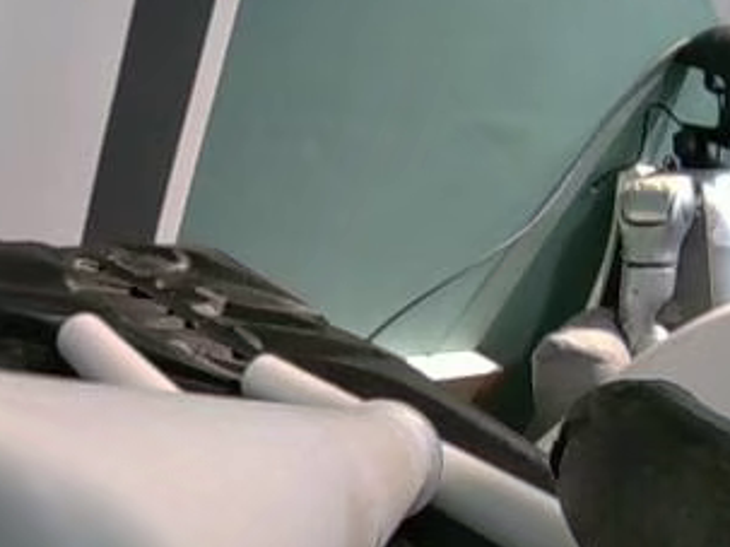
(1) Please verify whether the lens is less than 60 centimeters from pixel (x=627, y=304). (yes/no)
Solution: No
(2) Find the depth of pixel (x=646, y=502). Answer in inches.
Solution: 3.5 inches
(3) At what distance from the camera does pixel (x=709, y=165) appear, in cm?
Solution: 132.9 centimeters
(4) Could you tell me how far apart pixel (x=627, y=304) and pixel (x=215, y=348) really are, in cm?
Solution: 95.1 centimeters
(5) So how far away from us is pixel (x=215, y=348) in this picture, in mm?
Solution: 453 millimeters
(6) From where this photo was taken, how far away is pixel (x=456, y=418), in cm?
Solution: 48.2 centimeters
